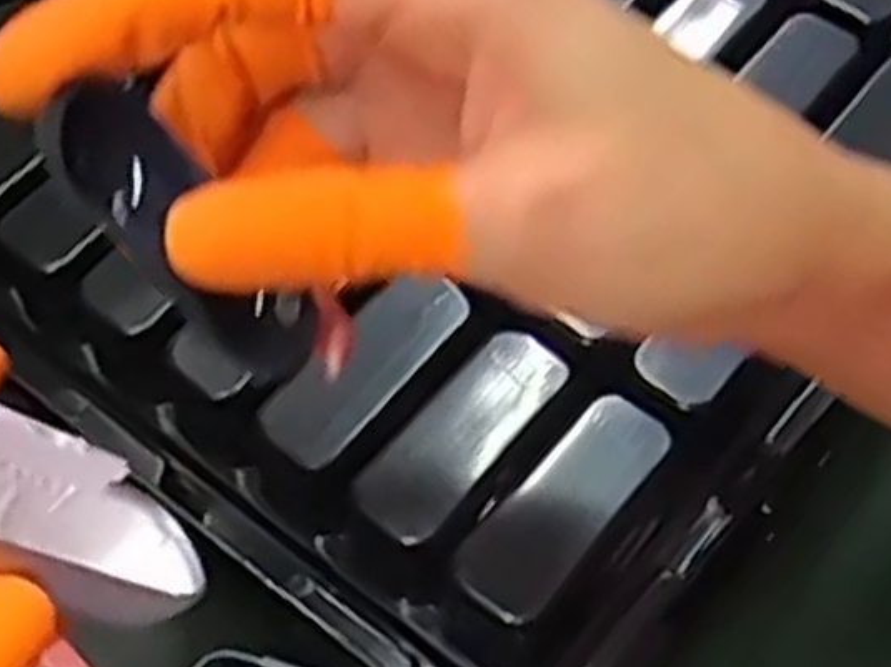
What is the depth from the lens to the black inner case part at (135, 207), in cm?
21.3
